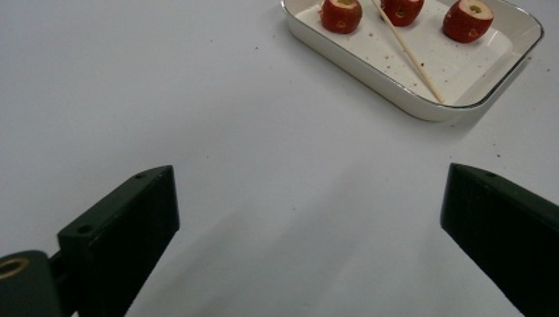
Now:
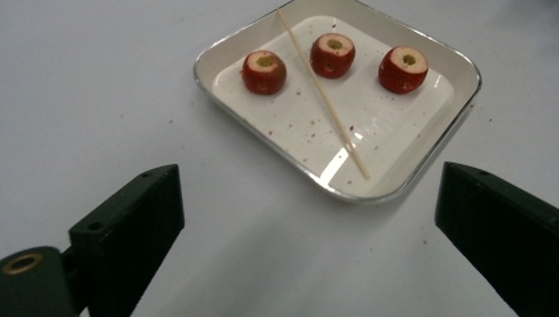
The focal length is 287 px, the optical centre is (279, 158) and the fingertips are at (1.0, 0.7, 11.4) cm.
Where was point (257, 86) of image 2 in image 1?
[336, 23]
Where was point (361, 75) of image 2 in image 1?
[426, 26]
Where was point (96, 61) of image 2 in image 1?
out of view
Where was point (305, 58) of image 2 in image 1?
[378, 5]
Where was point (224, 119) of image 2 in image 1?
[305, 50]
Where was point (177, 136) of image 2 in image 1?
[263, 59]
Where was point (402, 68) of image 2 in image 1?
[470, 14]
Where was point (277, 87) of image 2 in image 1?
[353, 27]
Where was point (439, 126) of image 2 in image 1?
[502, 69]
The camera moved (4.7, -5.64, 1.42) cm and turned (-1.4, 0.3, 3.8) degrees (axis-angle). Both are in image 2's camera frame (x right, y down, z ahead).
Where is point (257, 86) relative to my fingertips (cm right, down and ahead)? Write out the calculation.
Same point in image 1: (336, 23)
Lens distortion: small
With the camera's turn undone = (336, 23) rotated by (1.4, -0.3, -3.8) degrees = (326, 11)
Shift in y = 11 − 86 = -75 px
Pixels from centre = 11 − 158 = -147 px
Depth = (focal length × move down − pixels from centre × move ahead) / shift = (287 × (-5.64) − (-147) × 1.42) / (-75) = (-1618.68 − (-208.74)) / (-75) = -1409.94 / (-75) = 18.8 cm
Right of the camera = (x − centre x) × depth / focal length = (257 − 279) × 18.8 / 287 = -1.4 cm
Down from the camera = (y − centre y) × depth / focal length = (86 − 158) × 18.8 / 287 = -4.7 cm
Offset = (right, down, depth) − fingertips = (-1.4, -4.7, 18.8) − (1.0, 0.7, 11.4) = (-2.4, -5.4, 7.4) cm
Between the fingers? no
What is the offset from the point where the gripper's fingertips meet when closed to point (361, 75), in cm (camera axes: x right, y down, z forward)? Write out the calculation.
Same point in image 1: (426, 26)
Lens distortion: small
With the camera's turn undone = (426, 26) rotated by (1.4, -0.3, -3.8) degrees = (416, 8)
Shift in y = 8 − 75 = -67 px
Pixels from centre = 8 − 158 = -150 px
Depth = (focal length × move down − pixels from centre × move ahead) / shift = (287 × (-5.64) − (-150) × 1.42) / (-67) = (-1618.68 − (-213)) / (-67) = -1405.68 / (-67) = 21.0 cm
Right of the camera = (x − centre x) × depth / focal length = (361 − 279) × 21.0 / 287 = 6.0 cm
Down from the camera = (y − centre y) × depth / focal length = (75 − 158) × 21.0 / 287 = -6.1 cm
Offset = (right, down, depth) − fingertips = (6.0, -6.1, 21.0) − (1.0, 0.7, 11.4) = (5.0, -6.8, 9.6) cm
Between the fingers? no
